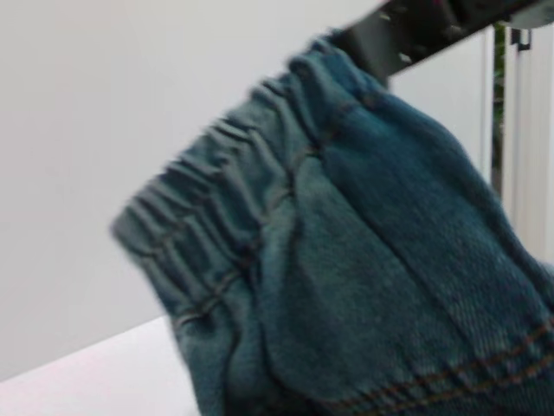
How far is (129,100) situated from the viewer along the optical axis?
0.453 meters

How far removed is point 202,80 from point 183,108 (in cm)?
3.7

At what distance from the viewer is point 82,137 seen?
42.4cm

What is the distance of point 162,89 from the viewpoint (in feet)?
1.572

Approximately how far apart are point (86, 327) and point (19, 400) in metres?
0.086

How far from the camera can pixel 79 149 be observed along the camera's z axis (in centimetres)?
42.3

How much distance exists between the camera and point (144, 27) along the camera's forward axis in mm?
454

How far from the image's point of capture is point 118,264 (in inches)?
18.40

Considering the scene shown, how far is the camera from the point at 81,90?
1.370ft

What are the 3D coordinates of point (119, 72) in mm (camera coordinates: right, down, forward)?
(-126, -115, 441)

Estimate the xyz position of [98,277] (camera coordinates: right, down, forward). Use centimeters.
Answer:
(-14.8, 5.7, 45.3)

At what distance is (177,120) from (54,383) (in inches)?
9.71

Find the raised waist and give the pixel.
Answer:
(215, 217)

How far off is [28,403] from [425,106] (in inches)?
30.67

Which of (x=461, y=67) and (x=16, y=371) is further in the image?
(x=461, y=67)

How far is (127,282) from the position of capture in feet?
1.569

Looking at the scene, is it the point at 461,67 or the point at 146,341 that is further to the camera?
the point at 461,67
